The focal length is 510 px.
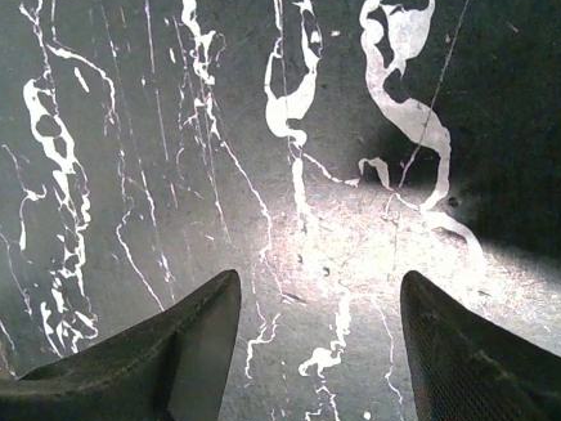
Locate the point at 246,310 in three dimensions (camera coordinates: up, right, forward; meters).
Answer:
(-0.043, -0.014, 0.219)

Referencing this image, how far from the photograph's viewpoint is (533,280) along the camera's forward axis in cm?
15.1

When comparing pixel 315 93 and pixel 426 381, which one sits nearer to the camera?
pixel 426 381

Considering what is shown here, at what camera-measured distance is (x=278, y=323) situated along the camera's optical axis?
0.21 m

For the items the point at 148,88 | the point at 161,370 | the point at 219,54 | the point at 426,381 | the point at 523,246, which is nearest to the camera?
the point at 161,370

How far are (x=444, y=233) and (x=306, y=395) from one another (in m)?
0.10

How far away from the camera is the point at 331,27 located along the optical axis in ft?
0.52

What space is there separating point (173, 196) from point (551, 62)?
0.15 m

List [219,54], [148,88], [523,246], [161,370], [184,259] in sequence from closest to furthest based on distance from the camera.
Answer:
[161,370]
[523,246]
[219,54]
[148,88]
[184,259]

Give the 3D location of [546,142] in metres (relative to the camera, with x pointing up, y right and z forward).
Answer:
(0.019, 0.075, 0.137)

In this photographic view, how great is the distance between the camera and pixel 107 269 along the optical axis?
0.844 ft

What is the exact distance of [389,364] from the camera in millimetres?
190

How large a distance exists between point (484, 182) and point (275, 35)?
0.08 meters

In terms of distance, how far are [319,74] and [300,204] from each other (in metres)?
0.05

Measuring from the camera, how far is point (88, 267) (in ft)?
0.87

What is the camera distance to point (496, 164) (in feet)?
0.48

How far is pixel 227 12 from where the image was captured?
0.17m

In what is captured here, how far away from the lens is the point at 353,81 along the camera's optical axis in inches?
6.31

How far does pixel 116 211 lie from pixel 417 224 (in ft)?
0.46

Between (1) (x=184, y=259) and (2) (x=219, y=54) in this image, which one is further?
(1) (x=184, y=259)

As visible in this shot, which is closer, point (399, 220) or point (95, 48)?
point (399, 220)

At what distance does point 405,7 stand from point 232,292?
0.10 metres

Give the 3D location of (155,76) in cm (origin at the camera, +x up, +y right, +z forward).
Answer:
(5.2, -4.8, 20.1)
